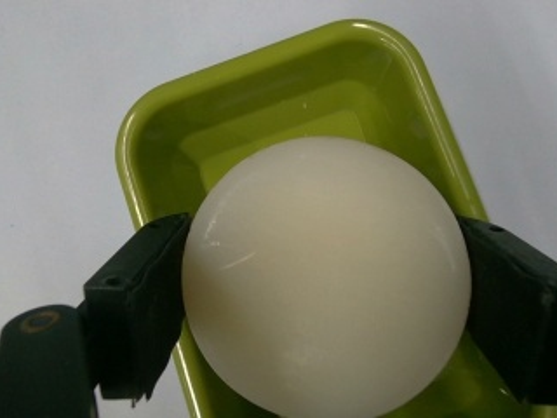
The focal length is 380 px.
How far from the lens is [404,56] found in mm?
105

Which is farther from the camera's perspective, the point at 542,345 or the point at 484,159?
the point at 484,159

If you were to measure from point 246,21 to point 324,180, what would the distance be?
0.335 feet

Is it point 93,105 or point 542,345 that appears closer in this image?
point 542,345

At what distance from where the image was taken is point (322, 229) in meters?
0.075

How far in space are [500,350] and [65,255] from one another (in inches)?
5.71

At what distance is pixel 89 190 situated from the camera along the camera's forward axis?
147 mm

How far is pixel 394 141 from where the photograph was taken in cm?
12.7

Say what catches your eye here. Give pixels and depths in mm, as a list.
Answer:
- green tray (174, 138): 121 mm
- ball (328, 279): 75 mm

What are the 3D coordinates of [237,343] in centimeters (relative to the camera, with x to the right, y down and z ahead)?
(-0.8, 2.8, 7.8)

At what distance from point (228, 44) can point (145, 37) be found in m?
0.035

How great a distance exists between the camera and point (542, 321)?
63mm

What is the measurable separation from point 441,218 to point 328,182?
0.081ft

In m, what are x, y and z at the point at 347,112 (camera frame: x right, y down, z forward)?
(0.024, -0.034, 0.134)

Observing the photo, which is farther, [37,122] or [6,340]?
[37,122]

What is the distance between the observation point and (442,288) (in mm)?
77

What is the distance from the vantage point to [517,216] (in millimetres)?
133

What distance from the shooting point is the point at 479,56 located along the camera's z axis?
140 millimetres
